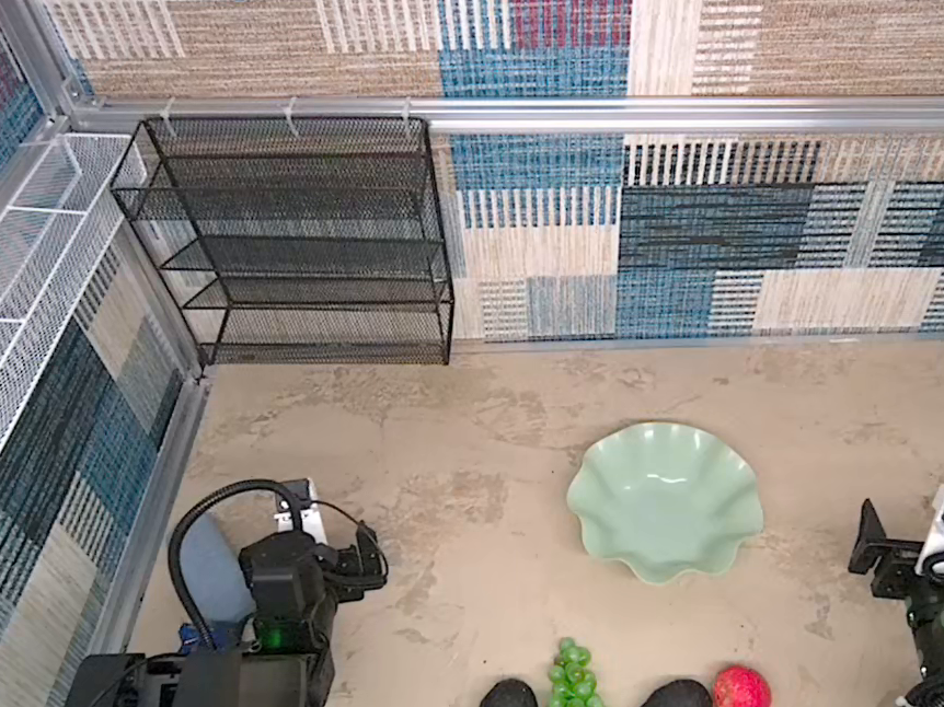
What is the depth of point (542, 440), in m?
1.122
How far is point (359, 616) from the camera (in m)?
0.964
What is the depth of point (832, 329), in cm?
127.4
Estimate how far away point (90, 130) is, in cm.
94.8
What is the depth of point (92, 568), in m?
1.006
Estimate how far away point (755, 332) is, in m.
1.274
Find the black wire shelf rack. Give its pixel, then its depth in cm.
(280, 240), 112.5 cm
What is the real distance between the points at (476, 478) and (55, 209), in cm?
56.6
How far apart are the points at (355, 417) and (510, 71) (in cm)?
50.4
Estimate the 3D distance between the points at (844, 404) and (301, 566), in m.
0.778
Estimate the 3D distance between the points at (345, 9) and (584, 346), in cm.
56.2
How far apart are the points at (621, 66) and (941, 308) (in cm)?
62.7
